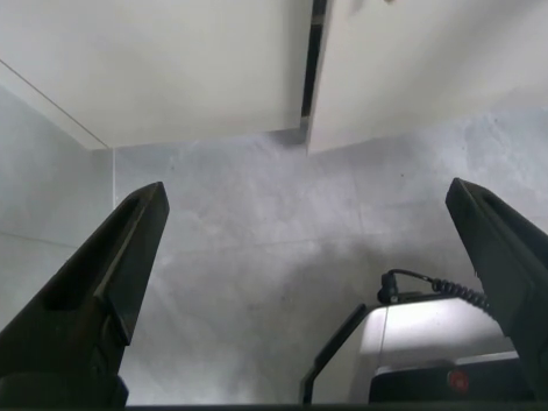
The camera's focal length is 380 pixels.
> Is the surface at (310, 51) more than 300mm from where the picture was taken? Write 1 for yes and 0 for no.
1
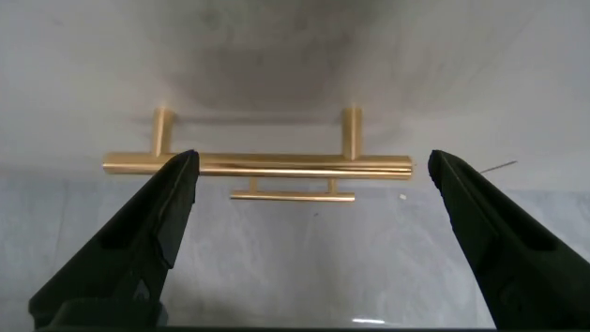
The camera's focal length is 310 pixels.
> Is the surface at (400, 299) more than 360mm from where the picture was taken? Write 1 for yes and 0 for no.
1
